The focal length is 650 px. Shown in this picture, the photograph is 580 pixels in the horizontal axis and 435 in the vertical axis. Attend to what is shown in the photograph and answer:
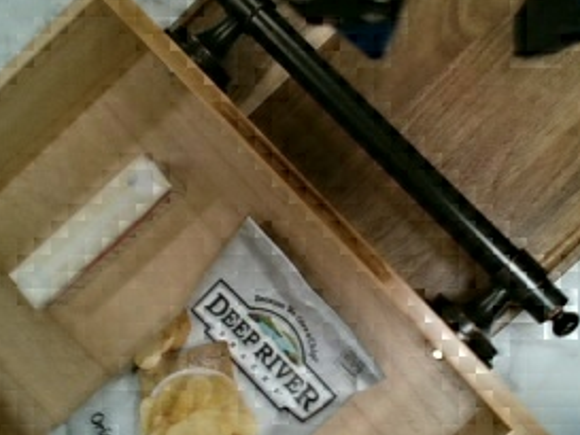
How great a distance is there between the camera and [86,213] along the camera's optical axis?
418 millimetres

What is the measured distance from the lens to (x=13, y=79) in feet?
1.268

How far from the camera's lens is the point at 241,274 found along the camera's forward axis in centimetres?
41.0

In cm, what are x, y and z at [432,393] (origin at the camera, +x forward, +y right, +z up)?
(40.5, 8.9, -11.0)

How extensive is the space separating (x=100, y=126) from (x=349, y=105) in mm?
185

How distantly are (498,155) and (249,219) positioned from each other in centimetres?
16.8

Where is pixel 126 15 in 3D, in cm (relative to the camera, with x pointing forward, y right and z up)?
(36.9, -9.0, 11.2)

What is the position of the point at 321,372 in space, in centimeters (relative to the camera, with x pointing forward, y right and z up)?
(38.9, 1.9, -9.2)

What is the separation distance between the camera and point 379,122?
374 mm

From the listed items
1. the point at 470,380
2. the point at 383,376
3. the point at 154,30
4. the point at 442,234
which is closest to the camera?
the point at 470,380

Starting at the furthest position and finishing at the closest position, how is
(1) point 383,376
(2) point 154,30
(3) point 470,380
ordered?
1. (1) point 383,376
2. (2) point 154,30
3. (3) point 470,380

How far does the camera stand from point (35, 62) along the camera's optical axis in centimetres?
38.8

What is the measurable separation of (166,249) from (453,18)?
0.249 metres

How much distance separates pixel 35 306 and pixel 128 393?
82mm

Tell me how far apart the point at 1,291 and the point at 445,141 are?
318mm

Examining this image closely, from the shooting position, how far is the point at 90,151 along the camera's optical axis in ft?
1.508

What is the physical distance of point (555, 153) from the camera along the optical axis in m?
0.417

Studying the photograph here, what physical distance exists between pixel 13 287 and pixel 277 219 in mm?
187

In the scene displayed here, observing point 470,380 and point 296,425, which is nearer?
point 470,380

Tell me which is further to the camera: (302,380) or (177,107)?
(177,107)

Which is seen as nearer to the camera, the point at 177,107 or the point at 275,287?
the point at 275,287

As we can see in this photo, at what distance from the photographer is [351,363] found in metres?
0.394

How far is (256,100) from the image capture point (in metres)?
0.458
